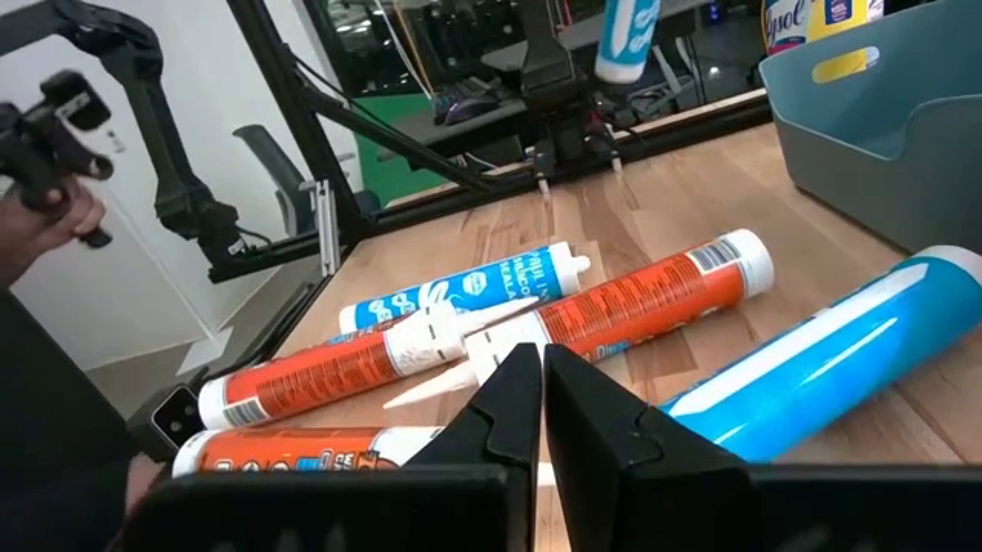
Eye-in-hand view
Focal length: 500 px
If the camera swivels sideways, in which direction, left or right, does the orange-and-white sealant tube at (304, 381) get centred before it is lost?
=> Left.
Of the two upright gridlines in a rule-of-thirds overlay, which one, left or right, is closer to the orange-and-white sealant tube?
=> Left.
